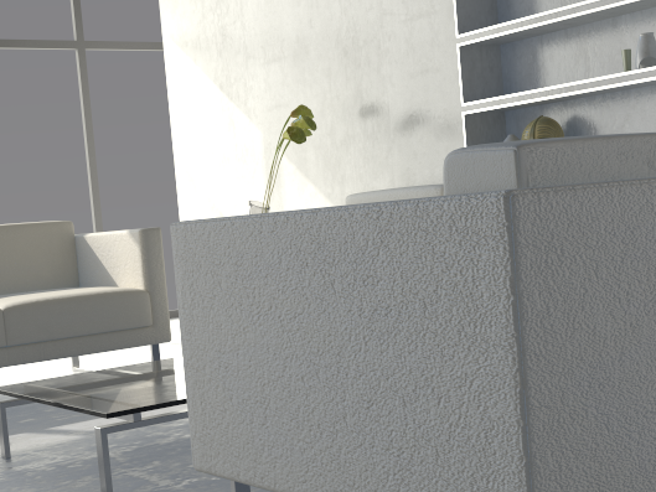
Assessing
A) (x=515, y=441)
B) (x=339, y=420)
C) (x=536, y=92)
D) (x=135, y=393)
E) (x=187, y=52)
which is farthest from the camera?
(x=187, y=52)

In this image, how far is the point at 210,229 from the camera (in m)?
1.79

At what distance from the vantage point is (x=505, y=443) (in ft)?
4.25

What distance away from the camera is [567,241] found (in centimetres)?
132

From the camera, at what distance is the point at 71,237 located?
456 centimetres

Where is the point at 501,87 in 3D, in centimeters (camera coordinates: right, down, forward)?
(66, -60, 427)

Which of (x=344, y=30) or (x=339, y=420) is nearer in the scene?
(x=339, y=420)

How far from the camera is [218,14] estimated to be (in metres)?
5.43

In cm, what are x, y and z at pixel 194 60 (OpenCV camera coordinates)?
(-69, -95, 566)

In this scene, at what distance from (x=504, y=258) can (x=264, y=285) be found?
500mm

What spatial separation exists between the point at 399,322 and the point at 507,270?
21 centimetres

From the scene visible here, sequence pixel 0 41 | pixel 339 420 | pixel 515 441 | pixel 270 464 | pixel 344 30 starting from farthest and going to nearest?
pixel 0 41, pixel 344 30, pixel 270 464, pixel 339 420, pixel 515 441

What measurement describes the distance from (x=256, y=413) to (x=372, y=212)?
1.46 ft

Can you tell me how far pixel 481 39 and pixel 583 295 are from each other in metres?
2.84

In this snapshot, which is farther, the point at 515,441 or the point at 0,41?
the point at 0,41

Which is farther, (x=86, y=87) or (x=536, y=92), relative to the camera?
(x=86, y=87)

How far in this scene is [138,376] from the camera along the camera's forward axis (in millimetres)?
2963

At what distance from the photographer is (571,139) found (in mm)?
1432

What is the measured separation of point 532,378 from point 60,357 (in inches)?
113

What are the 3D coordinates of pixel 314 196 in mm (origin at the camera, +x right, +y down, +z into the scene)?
(-63, -221, 4940)

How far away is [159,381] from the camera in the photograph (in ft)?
9.30

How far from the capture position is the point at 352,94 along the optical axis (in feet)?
15.3

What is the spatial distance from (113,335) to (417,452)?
9.00 feet
